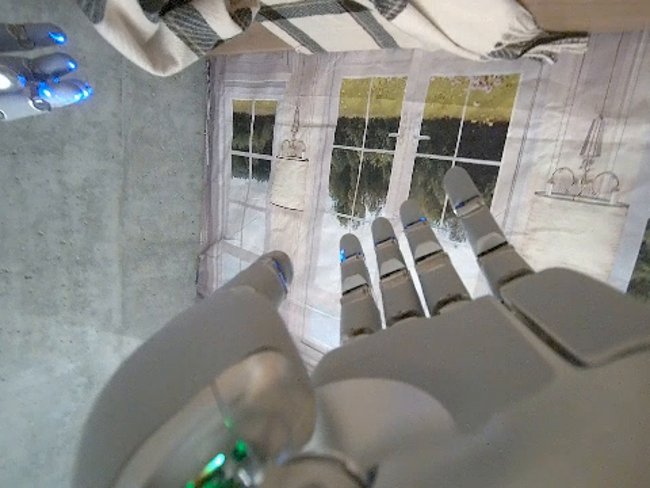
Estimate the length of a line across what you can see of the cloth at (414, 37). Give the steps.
Actual size: about 57.8 cm
Opposite edges: (106, 37), (585, 37)
Apparent size = 585 - 106 = 479 px
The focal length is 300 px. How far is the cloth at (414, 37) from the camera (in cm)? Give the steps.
Distance = focal length * actual size / apparent size = 300 * 57.8 / 479 = 36.2 cm
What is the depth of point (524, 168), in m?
0.461
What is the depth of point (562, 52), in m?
0.427
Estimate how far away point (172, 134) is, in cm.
86.3
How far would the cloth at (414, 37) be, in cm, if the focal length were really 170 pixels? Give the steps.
Distance = focal length * actual size / apparent size = 170 * 57.8 / 479 = 20.5 cm
